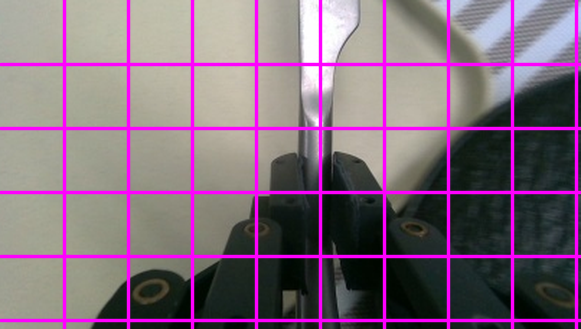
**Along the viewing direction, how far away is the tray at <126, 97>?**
159mm

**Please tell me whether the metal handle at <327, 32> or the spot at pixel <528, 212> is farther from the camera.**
the spot at pixel <528, 212>

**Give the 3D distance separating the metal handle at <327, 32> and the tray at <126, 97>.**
116mm

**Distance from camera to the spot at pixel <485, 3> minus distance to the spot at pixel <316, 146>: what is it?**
54mm

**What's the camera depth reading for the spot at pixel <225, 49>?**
158mm

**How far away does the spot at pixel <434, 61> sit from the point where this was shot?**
148mm

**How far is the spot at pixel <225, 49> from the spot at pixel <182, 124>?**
44mm

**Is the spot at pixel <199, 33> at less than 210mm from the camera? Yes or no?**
yes

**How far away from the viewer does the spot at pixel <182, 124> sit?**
156mm

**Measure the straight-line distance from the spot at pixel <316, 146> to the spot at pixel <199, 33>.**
103mm

